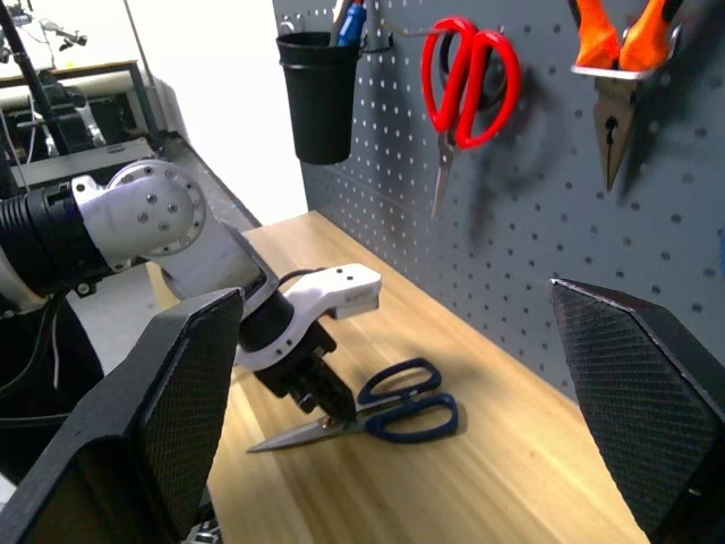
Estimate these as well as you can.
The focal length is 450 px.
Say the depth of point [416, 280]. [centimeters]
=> 55.3 cm
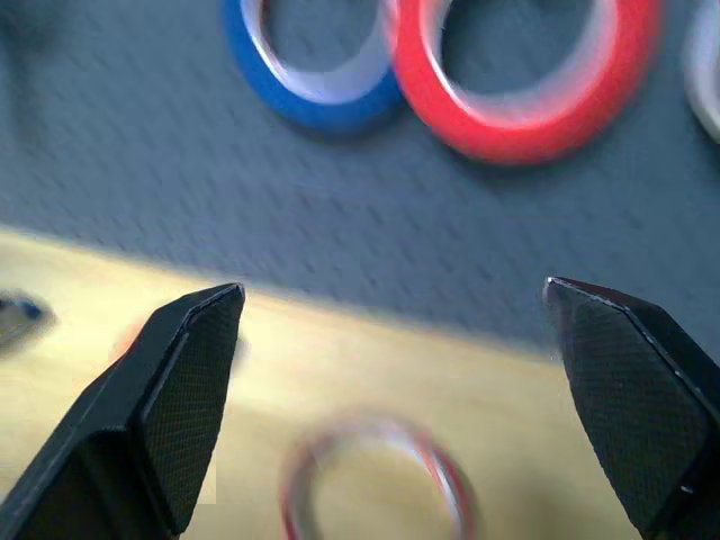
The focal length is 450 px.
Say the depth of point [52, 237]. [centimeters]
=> 40.7 cm
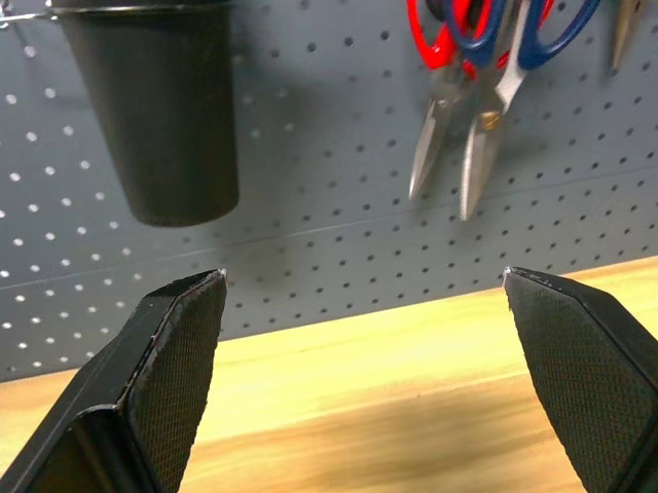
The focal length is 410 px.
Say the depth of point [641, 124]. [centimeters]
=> 31.3 cm
